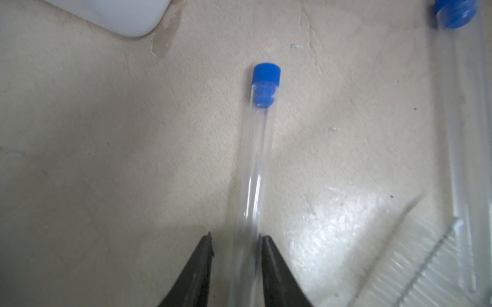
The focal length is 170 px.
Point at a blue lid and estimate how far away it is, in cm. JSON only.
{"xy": [267, 70], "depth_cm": 9.8}
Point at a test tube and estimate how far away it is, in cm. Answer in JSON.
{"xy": [257, 148], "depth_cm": 10.2}
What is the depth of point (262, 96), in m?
0.100
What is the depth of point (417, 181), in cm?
9.7
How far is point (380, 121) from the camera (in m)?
0.102
